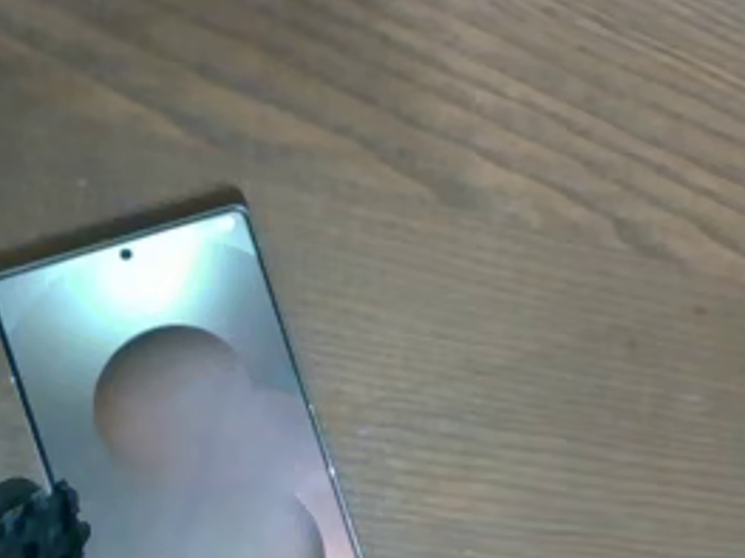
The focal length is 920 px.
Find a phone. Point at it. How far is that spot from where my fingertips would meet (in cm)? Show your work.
Where the fingertips would meet: pixel (474, 536), depth ≈ 9.5 cm
Phone: pixel (140, 318), depth ≈ 27.0 cm
Forward = object depth − fingertip depth = 27.0 − 9.5 = 17.5 cm
Right of the fingertips ≈ -10.0 cm
Down from the fingertips ≈ -0.2 cm
Distance = √(forward² + right² + down²) = √(17.5² + (-10.0)² + (-0.2)²) = 20.2 cm
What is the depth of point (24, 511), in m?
0.088
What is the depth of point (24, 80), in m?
0.272
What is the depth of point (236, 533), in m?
0.277
